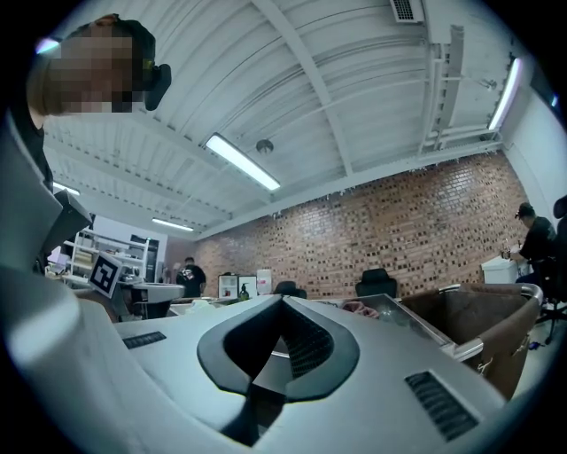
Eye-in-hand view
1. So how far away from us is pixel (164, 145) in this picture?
206.1 centimetres
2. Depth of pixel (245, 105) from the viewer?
163.5 centimetres
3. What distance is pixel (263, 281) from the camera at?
299.9 centimetres
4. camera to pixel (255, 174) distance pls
234.9 centimetres
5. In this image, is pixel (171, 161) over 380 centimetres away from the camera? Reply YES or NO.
NO
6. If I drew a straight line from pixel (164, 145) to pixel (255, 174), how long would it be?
205.5 centimetres
